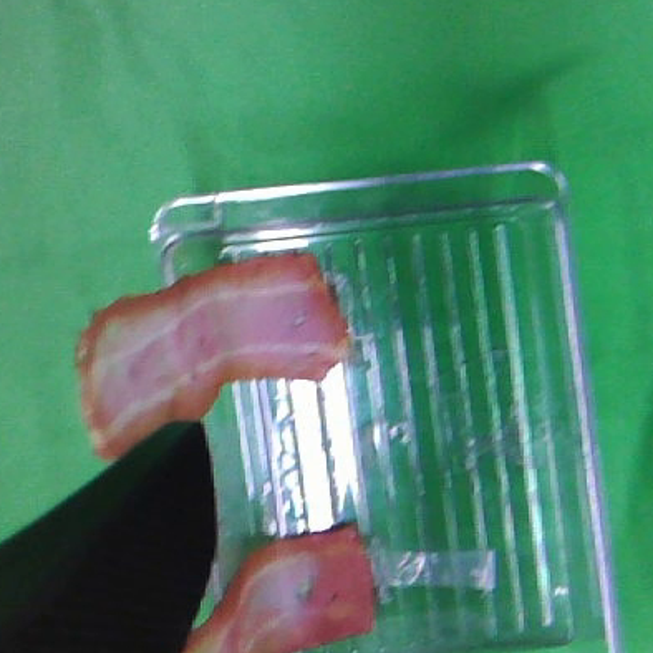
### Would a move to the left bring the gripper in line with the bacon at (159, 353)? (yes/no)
yes

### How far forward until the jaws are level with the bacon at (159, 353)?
Approx. 11.7 centimeters.

